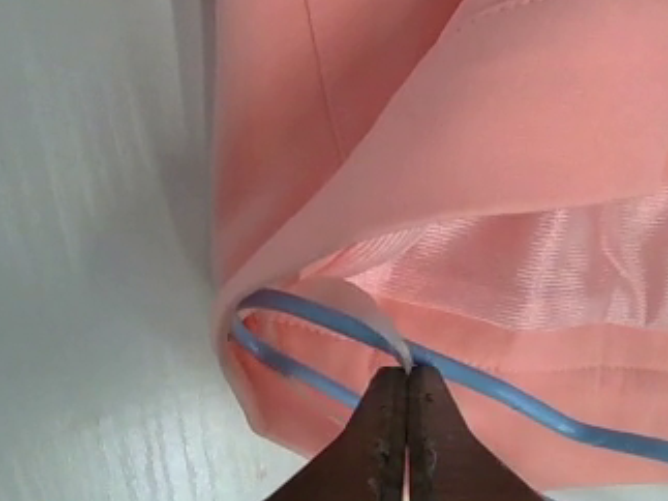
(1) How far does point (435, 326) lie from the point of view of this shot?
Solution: 0.201 metres
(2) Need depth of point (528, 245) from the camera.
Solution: 0.197 metres
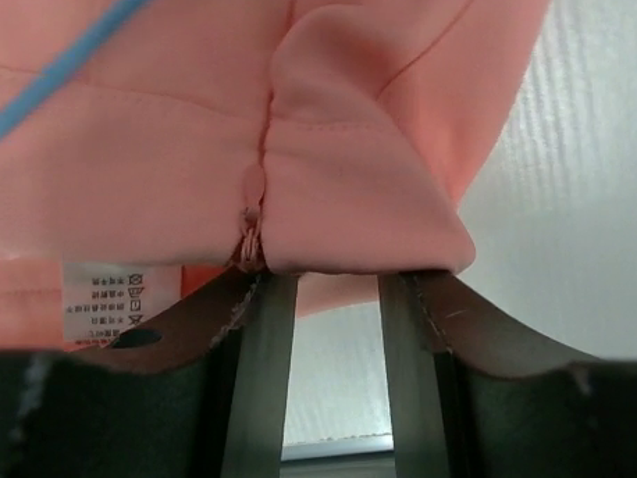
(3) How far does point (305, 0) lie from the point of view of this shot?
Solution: 0.141 metres
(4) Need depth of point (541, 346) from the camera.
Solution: 0.071 metres
